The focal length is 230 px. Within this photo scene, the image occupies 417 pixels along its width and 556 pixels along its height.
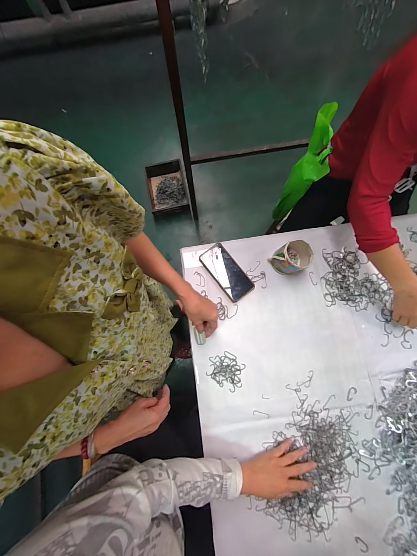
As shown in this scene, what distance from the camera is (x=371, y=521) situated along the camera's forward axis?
0.533 meters

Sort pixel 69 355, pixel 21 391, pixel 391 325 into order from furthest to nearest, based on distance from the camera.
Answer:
pixel 391 325 > pixel 69 355 > pixel 21 391

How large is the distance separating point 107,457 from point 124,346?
496 millimetres

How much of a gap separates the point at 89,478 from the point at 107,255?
2.021ft

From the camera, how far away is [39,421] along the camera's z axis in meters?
0.224

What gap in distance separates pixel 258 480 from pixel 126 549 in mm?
285

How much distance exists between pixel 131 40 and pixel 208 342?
2.537 metres

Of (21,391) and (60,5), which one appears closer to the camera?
(21,391)

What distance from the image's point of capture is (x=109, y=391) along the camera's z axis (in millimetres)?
321

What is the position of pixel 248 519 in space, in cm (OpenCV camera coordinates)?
(9.6, 57.8, 54.9)

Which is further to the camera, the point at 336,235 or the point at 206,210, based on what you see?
the point at 206,210

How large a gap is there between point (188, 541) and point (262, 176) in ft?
5.484

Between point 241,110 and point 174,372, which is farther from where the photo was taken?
point 241,110

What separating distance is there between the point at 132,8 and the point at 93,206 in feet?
8.341

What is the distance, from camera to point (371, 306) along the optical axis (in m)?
0.643

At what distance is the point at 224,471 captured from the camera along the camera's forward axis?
0.487 meters

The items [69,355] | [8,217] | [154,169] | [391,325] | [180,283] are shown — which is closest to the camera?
[8,217]

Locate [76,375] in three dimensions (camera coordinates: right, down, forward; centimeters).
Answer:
(-15.3, 11.3, 26.7)

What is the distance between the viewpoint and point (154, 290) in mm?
573

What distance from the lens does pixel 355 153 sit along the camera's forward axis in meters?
0.676

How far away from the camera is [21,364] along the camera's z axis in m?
0.210

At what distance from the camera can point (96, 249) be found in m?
0.248

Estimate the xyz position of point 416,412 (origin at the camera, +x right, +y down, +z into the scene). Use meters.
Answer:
(0.508, 0.327, 0.560)
